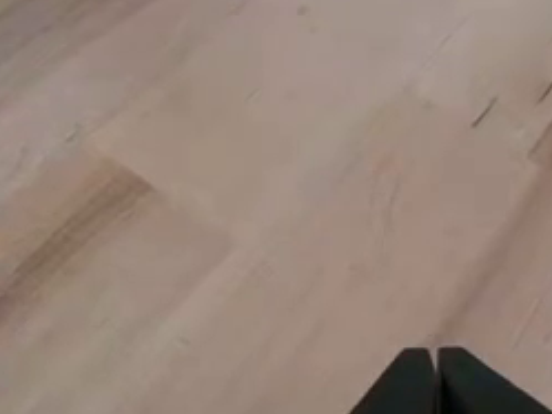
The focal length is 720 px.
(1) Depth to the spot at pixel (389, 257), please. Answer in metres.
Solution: 0.166 m
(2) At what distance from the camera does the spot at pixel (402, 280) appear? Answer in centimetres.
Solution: 16.3 cm
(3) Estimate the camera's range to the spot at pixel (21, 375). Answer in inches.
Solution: 5.8 in
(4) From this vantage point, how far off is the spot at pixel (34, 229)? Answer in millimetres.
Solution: 167 mm
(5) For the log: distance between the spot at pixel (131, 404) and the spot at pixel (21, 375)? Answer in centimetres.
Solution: 2.3 cm
